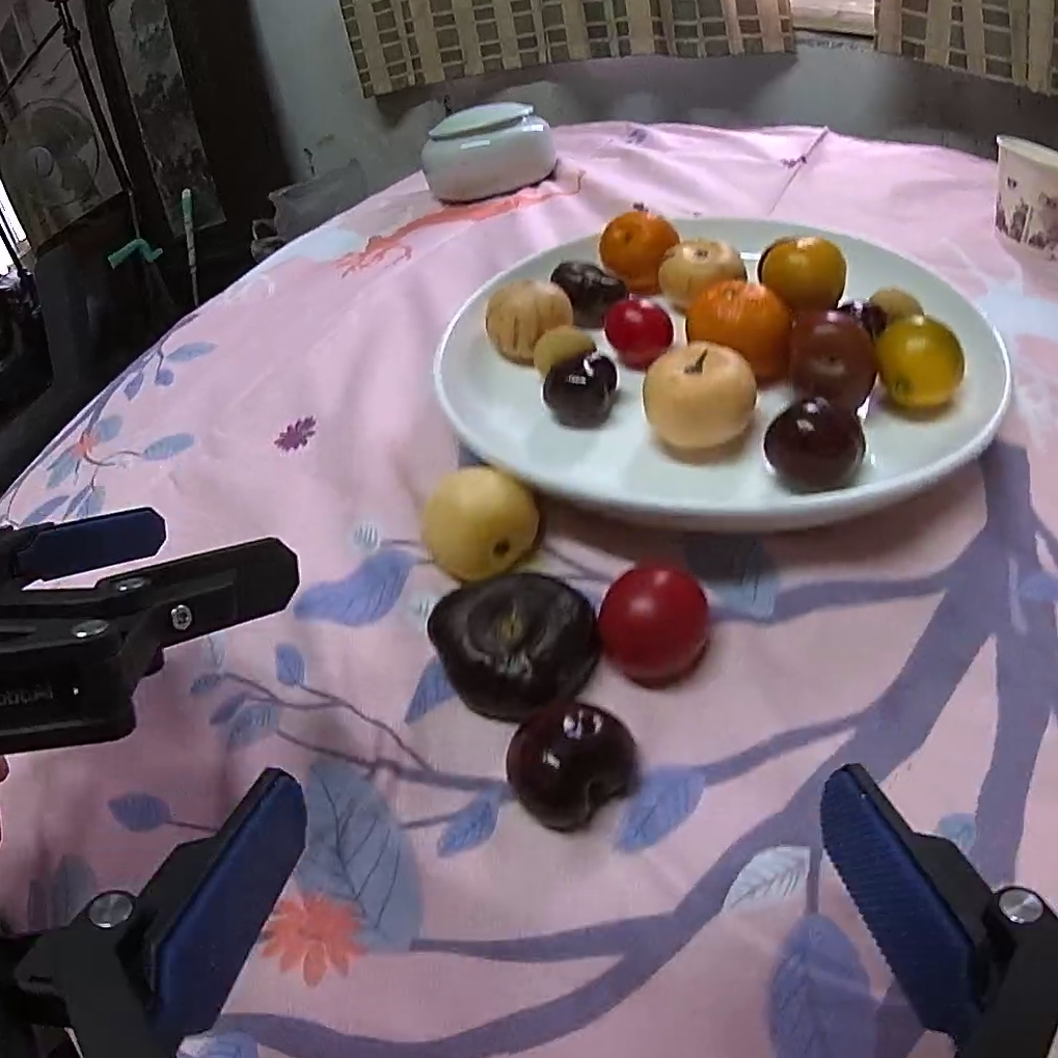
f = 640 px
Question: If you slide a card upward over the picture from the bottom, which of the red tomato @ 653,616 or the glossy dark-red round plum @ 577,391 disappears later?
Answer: the glossy dark-red round plum

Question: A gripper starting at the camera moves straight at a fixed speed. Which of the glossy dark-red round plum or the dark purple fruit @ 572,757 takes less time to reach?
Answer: the dark purple fruit

